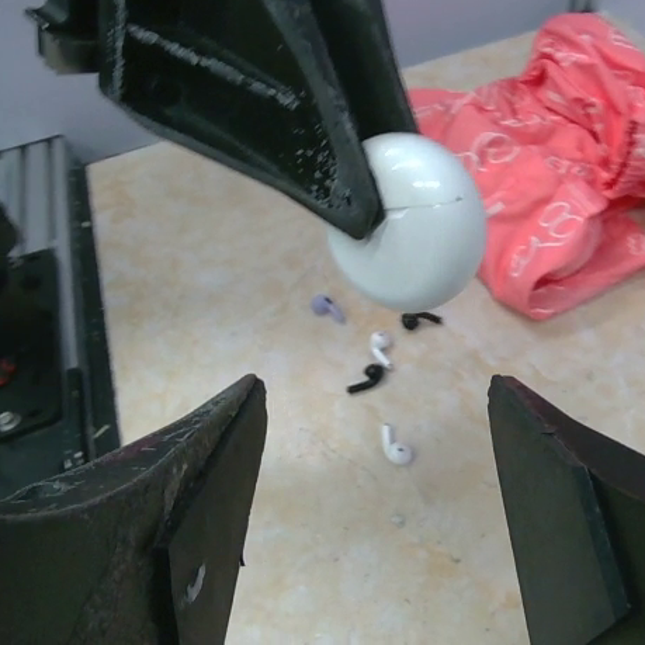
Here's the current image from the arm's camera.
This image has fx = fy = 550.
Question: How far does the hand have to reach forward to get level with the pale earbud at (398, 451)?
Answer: 9 centimetres.

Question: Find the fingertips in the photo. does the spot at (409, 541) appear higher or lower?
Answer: Lower.

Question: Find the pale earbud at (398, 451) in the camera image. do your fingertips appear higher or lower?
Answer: Higher.

